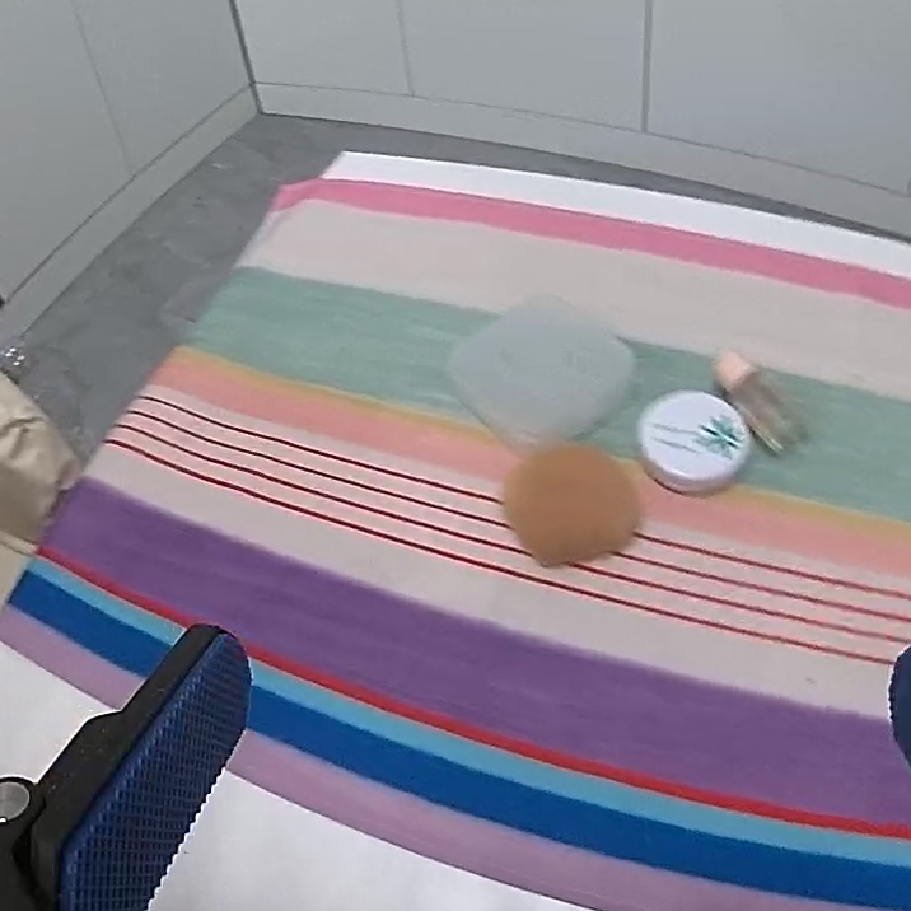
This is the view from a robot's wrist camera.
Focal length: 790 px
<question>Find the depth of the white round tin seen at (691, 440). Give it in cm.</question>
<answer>Around 39.7 cm</answer>
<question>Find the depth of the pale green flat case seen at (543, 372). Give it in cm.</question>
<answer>Around 41.5 cm</answer>
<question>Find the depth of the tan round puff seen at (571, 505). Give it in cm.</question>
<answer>Around 37.8 cm</answer>
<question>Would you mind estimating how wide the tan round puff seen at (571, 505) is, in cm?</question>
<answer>Around 6.8 cm</answer>
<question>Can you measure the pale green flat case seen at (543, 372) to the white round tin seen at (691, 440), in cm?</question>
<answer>Around 8.6 cm</answer>
